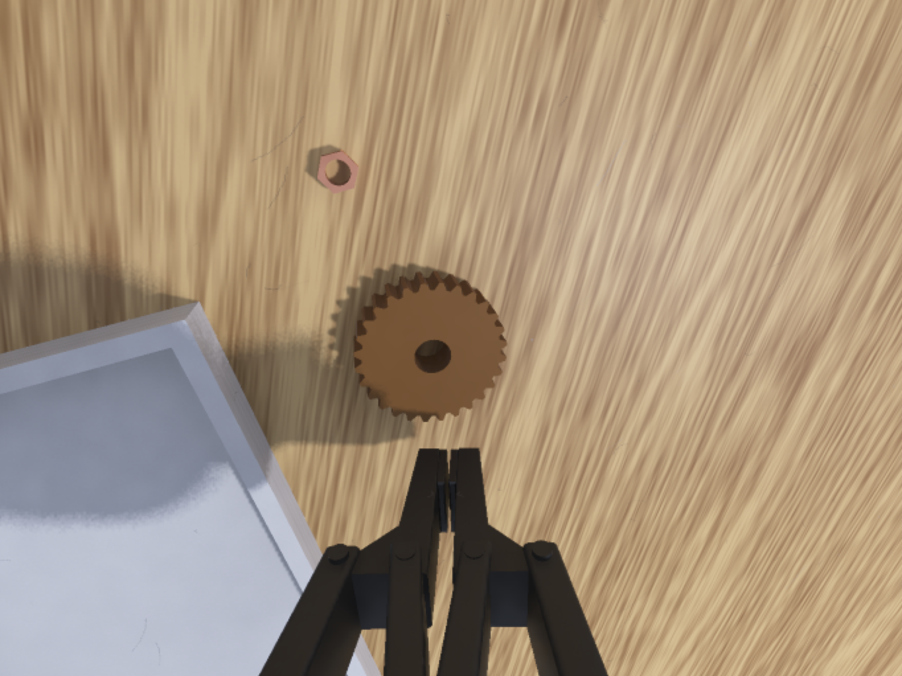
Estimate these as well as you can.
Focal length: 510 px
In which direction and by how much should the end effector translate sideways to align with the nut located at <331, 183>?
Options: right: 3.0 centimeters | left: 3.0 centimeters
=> left: 3.0 centimeters
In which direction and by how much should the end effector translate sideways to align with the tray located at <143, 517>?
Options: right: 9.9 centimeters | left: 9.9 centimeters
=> left: 9.9 centimeters
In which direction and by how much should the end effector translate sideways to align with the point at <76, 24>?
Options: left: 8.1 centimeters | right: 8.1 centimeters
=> left: 8.1 centimeters
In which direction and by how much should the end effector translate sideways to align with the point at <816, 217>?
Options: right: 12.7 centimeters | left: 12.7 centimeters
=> right: 12.7 centimeters
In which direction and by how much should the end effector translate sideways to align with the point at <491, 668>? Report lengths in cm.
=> Right: 1.5 centimeters
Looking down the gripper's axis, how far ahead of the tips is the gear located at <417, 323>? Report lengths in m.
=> 0.013 meters
